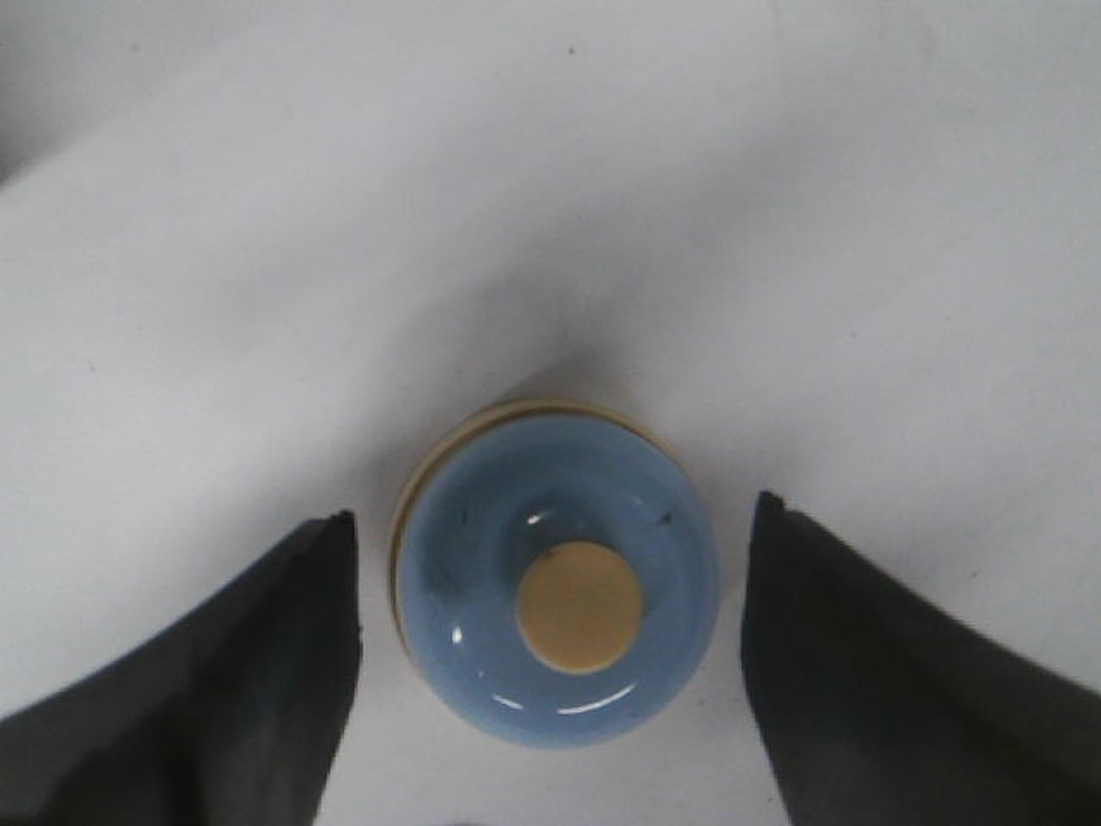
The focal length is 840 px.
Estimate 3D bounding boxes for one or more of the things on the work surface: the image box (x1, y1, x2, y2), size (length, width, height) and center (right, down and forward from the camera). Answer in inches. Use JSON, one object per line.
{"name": "blue round lid jar", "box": [391, 401, 717, 747], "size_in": [2.2, 2.1, 1.6], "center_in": [0.0, 1.0, 6.1]}

